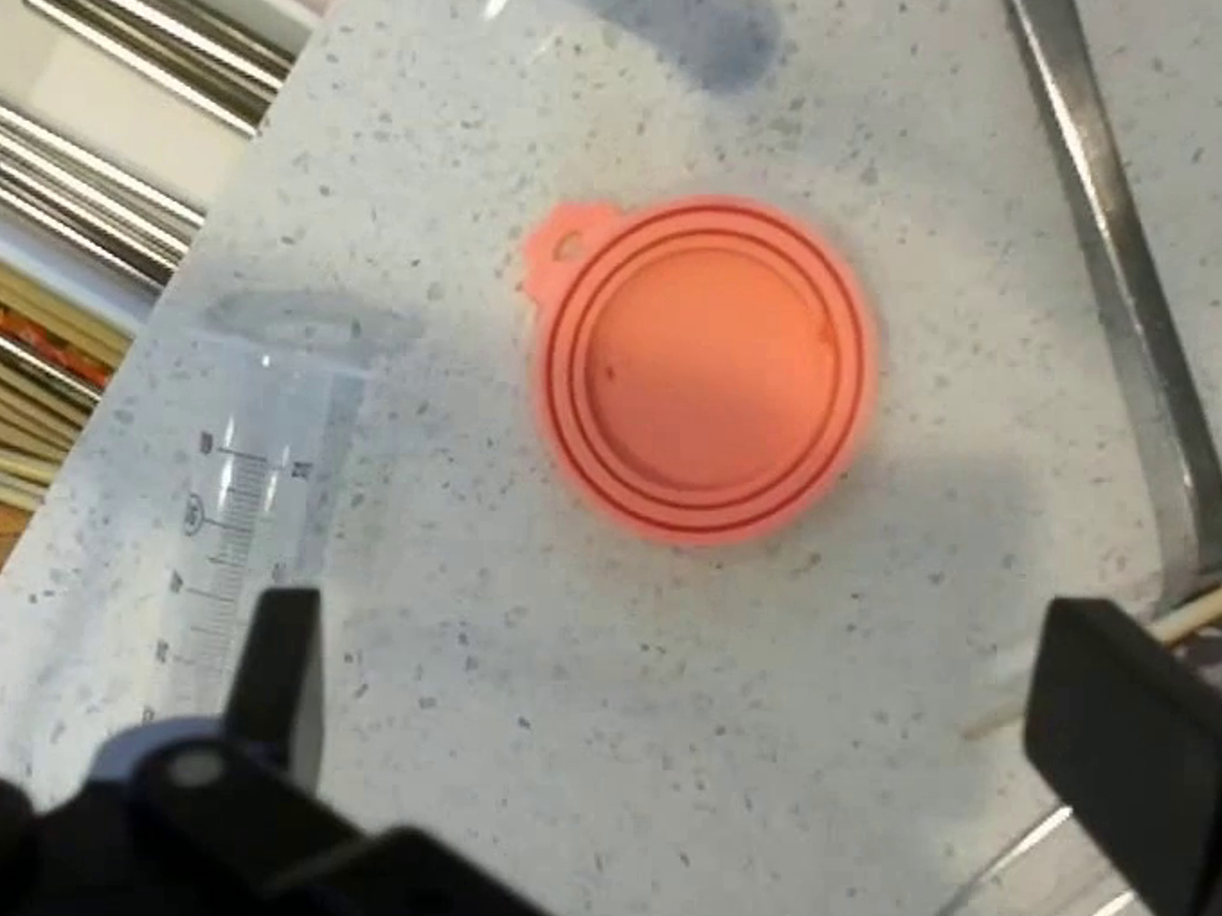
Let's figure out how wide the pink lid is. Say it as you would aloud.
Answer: Ninety-one millimetres.
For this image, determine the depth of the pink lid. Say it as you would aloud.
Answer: Three hundred fifty-one millimetres.
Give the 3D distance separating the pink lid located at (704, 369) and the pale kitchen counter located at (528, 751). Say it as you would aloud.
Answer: One hundred fifteen millimetres.
